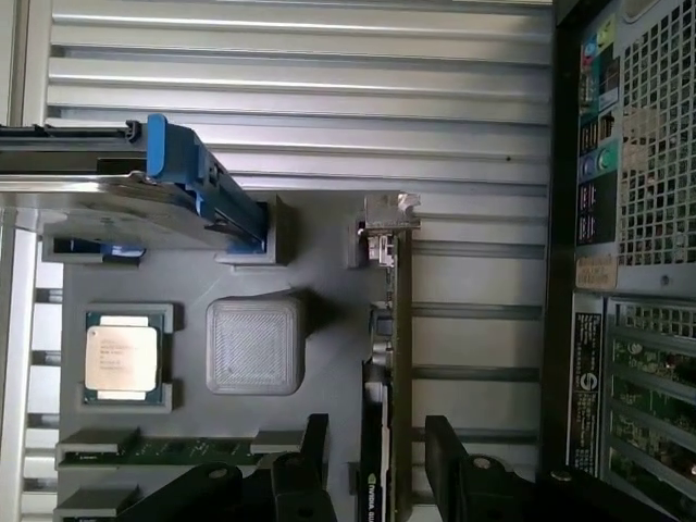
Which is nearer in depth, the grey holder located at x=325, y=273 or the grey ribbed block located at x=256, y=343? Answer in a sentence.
The nearer to the camera, of the grey holder located at x=325, y=273 and the grey ribbed block located at x=256, y=343, is the grey ribbed block.
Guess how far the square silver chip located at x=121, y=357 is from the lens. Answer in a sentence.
Measured from the camera, the square silver chip located at x=121, y=357 is 24.6 cm away.
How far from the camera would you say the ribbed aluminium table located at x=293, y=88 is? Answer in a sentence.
From the look of it, the ribbed aluminium table located at x=293, y=88 is 27.5 cm from the camera.
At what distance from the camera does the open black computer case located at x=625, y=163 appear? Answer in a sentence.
The camera sees the open black computer case located at x=625, y=163 at a depth of 21.0 cm.
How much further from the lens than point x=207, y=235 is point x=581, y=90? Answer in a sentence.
The depth gap between point x=207, y=235 and the farther point x=581, y=90 is 5.1 cm.
